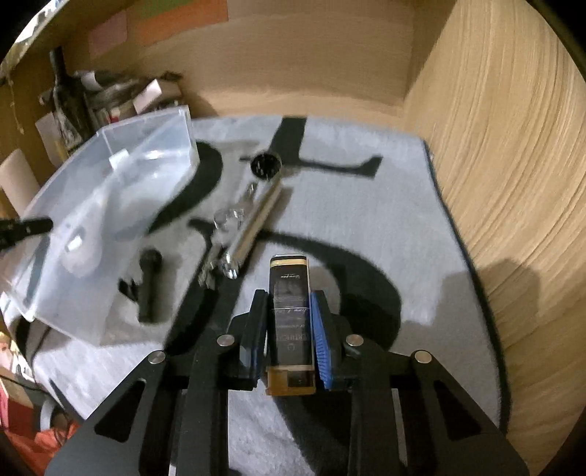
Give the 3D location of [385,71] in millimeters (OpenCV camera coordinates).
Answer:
(166, -292, 279)

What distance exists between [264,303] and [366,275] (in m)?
0.086

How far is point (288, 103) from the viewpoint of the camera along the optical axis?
363 mm

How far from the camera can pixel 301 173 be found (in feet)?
0.782

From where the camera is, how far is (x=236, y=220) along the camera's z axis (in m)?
0.189

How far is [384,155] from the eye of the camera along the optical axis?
25.9 centimetres

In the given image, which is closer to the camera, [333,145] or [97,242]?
[97,242]

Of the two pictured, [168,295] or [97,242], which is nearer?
[168,295]

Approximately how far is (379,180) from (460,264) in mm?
128

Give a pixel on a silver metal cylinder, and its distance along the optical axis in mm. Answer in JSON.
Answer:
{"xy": [256, 223], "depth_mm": 179}

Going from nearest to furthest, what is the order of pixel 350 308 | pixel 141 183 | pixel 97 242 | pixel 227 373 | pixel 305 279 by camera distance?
1. pixel 227 373
2. pixel 305 279
3. pixel 350 308
4. pixel 97 242
5. pixel 141 183

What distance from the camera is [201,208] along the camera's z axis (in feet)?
0.672

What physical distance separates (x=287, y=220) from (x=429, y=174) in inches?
7.37

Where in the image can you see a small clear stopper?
(229, 219)

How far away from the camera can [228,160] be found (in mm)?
260

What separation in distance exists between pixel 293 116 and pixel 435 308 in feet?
1.109

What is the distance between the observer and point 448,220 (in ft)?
0.611

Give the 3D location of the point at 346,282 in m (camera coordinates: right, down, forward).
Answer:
(0.040, 0.029, 0.152)

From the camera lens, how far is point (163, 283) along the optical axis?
15.2 cm
